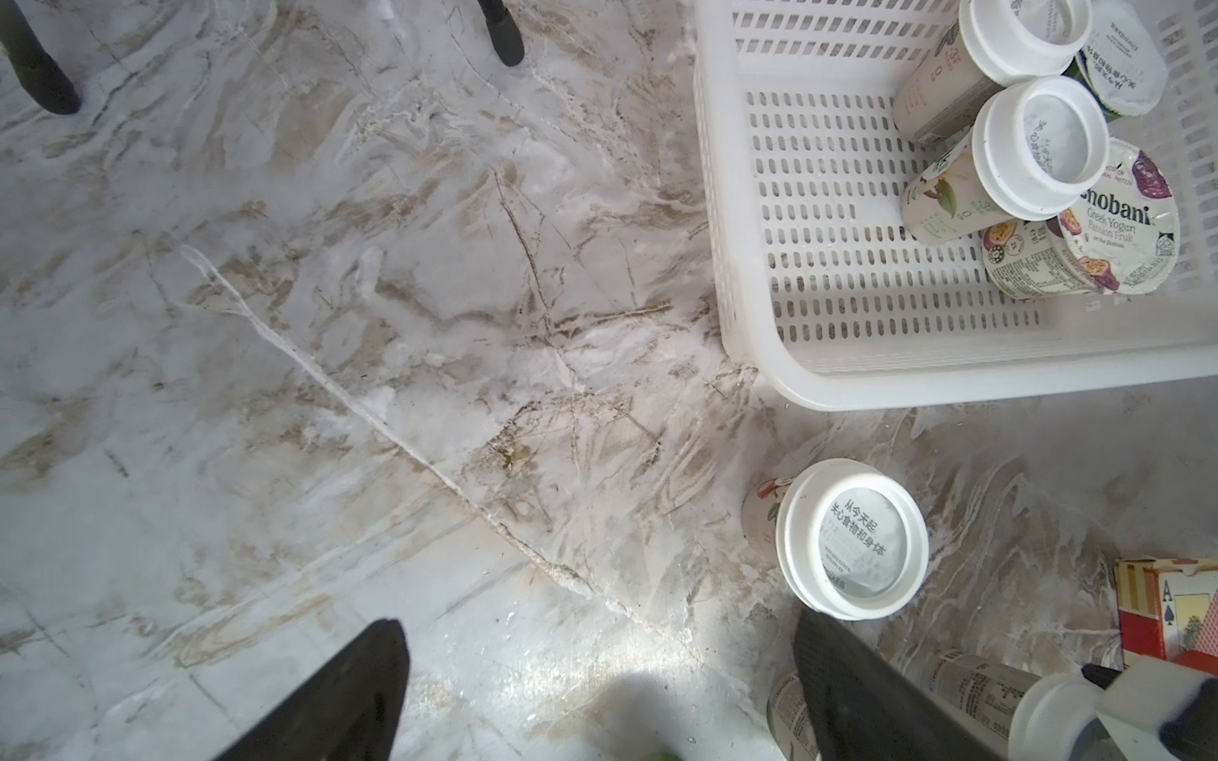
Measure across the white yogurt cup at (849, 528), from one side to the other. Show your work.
Real size ≈ 6.9 cm
Opposite edges: (788, 583), (899, 485)
Size in the image = √((899 − 788)² + (583 − 485)²) = 148 px
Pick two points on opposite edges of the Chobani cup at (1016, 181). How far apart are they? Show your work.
Real size ≈ 6.1 cm
Opposite edges: (970, 131), (1049, 216)
Size in the image = √((1049 − 970)² + (216 − 131)²) = 116 px
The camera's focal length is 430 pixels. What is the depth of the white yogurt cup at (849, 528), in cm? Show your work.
Depth = focal length × real size / size in the image = 430 × 6.9 / 148 = 20.0 cm
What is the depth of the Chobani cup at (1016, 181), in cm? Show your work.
Depth = focal length × real size / size in the image = 430 × 6.1 / 116 = 22.6 cm
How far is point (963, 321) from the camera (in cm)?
30.5
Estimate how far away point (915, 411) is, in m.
0.30
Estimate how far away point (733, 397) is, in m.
0.28
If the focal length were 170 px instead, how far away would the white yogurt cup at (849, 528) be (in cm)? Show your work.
Depth = focal length × real size / size in the image = 170 × 6.9 / 148 = 7.9 cm
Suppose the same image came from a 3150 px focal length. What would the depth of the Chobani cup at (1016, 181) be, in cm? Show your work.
Depth = focal length × real size / size in the image = 3150 × 6.1 / 116 = 165.6 cm
